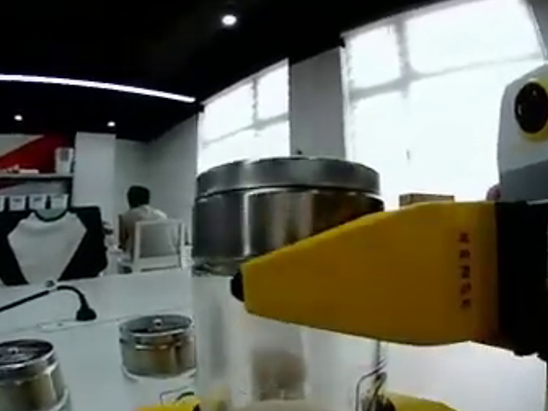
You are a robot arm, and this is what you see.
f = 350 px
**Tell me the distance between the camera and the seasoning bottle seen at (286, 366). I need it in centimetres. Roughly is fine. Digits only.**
7

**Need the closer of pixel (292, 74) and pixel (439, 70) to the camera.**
pixel (439, 70)

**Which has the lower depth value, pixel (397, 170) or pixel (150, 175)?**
pixel (397, 170)

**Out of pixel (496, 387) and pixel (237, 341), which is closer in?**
pixel (237, 341)

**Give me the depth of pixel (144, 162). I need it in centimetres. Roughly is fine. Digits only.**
528

